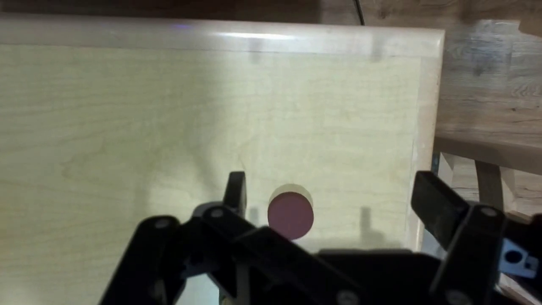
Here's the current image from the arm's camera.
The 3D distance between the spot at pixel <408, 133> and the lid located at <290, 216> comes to 125 millimetres.
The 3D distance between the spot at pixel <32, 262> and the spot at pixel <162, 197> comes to 132 millimetres.
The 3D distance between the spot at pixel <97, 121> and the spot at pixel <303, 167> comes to 177 millimetres.
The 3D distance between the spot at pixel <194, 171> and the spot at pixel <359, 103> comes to 153 millimetres.
